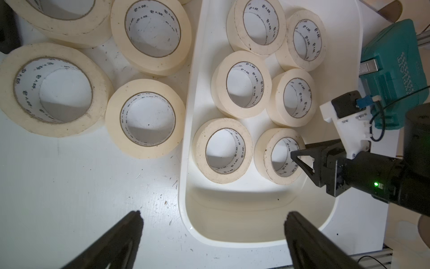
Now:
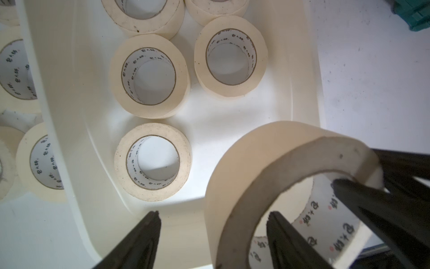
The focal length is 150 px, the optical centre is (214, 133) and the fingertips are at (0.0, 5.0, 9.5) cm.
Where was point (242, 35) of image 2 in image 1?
[306, 86]
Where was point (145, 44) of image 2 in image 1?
[251, 61]
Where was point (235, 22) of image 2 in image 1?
[307, 77]
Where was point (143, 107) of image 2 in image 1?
[234, 105]
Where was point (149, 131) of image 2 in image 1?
[232, 125]
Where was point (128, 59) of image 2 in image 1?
[236, 64]
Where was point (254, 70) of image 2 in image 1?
[306, 113]
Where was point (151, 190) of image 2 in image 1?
[217, 172]
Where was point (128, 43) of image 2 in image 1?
[240, 53]
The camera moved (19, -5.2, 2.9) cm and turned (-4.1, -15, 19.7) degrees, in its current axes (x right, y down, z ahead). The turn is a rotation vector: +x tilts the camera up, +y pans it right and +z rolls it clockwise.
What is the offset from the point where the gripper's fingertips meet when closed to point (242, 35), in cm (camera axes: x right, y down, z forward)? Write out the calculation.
In image 1: (306, 86)
Lens distortion: small
Corrected for the turn = (306, 86) rotated by (4.1, 15, -19.7) degrees = (345, 18)
Shift in x = 345 − 242 = 103 px
Pixels from centre = 345 − 214 = 131 px
Depth = (focal length × move right − pixels from centre × move ahead) / shift = (150 × 19 − 131 × 2.9) / 103 = (2850 − 379.9) / 103 = 2470.1 / 103 = 24.0 cm
Right of the camera ≈ 4.5 cm
Down from the camera ≈ -14.7 cm
From the fingertips = (right, down, depth) − fingertips = (4.5, -14.7, 24.0) − (0.0, 5.0, 9.5) = (4.5, -19.7, 14.5) cm
Is that point where the fingertips would close? no
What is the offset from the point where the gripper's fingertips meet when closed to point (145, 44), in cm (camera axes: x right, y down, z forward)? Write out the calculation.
In image 1: (251, 61)
Lens distortion: small
Corrected for the turn = (251, 61) rotated by (4.1, 15, -19.7) degrees = (265, 24)
Shift in x = 265 − 145 = 120 px
Pixels from centre = 265 − 214 = 51 px
Depth = (focal length × move right − pixels from centre × move ahead) / shift = (150 × 19 − 51 × 2.9) / 120 = (2850 − 147.9) / 120 = 2702.1 / 120 = 22.5 cm
Right of the camera ≈ -10.4 cm
Down from the camera ≈ -12.5 cm
From the fingertips = (right, down, depth) − fingertips = (-10.4, -12.5, 22.5) − (0.0, 5.0, 9.5) = (-10.4, -17.5, 13.0) cm
Is that point where the fingertips would close? no
